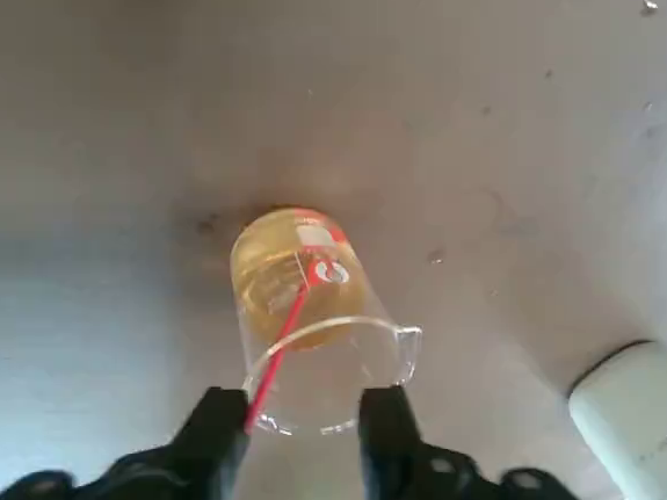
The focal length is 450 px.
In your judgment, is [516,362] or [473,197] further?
[516,362]

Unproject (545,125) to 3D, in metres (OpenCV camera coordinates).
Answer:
(0.123, -0.072, 0.260)

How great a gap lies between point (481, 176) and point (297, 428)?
17.7cm

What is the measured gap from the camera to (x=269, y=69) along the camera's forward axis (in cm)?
20.4

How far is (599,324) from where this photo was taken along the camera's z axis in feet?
1.326

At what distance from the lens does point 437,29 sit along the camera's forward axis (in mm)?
213

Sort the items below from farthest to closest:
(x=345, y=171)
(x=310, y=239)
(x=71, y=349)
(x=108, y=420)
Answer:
(x=108, y=420), (x=71, y=349), (x=345, y=171), (x=310, y=239)

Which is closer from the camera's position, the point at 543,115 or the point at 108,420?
the point at 543,115

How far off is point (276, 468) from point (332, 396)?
23.0 centimetres

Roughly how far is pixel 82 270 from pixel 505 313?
300mm

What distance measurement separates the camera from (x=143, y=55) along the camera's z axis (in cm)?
18.8

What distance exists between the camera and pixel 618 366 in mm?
432

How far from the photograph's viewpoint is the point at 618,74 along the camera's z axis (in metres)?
0.252

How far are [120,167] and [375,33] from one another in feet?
0.440

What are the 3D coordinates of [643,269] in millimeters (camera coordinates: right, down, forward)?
(259, 17, 370)

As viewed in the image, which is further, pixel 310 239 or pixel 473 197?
pixel 473 197

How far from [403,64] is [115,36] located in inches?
4.98

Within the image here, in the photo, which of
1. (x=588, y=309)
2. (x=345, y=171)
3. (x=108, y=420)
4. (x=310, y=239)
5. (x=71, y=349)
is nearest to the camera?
(x=310, y=239)

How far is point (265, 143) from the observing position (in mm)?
224

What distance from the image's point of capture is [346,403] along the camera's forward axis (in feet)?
0.739

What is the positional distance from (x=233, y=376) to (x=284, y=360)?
3.88 inches

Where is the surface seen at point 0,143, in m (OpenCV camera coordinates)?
(-0.143, -0.046, 0.193)

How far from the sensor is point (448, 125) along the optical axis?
9.60 inches
